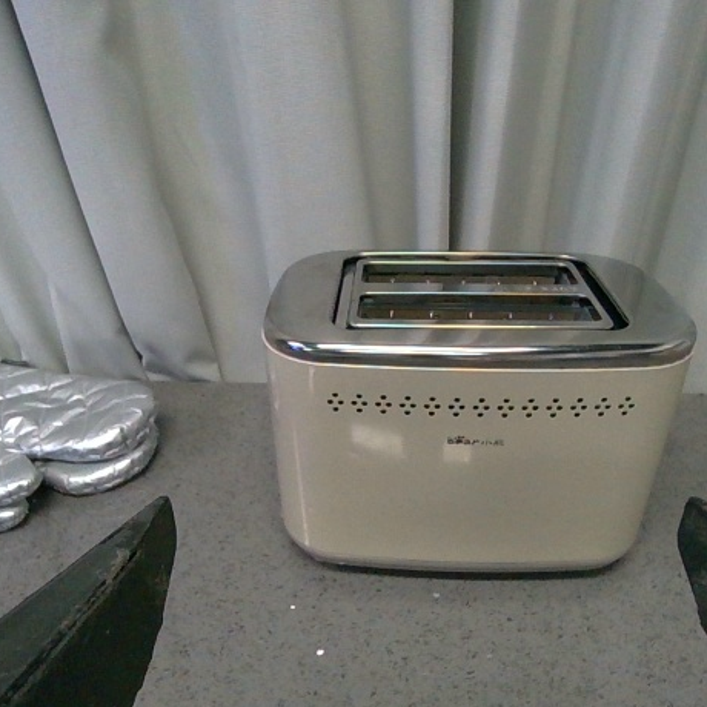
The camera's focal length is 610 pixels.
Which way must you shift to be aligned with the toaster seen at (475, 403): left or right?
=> right
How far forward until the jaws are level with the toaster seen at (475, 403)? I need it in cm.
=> 20.6
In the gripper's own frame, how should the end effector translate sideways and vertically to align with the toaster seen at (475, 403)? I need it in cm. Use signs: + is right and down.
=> 5.2, 11.1
